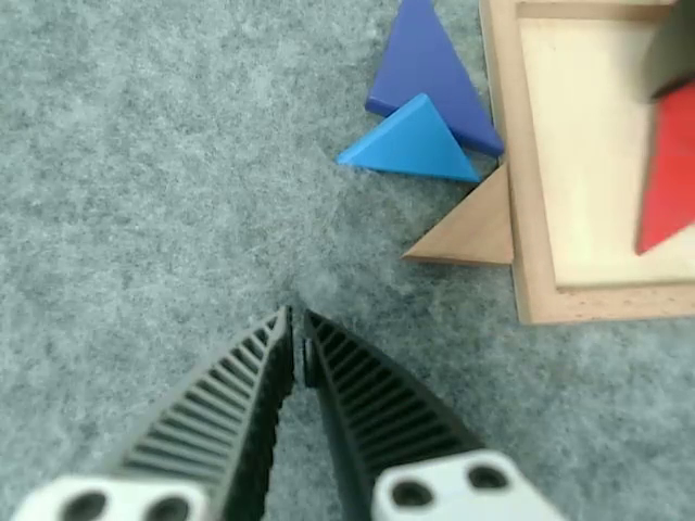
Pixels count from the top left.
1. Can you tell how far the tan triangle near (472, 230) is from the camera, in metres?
0.153 m.
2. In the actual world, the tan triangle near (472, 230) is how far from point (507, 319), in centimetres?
2.9 cm.
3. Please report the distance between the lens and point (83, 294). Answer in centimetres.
14.2 cm.
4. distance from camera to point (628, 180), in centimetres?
16.0 cm.
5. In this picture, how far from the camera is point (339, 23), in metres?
0.166 m.
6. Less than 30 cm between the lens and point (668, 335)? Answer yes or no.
Yes.
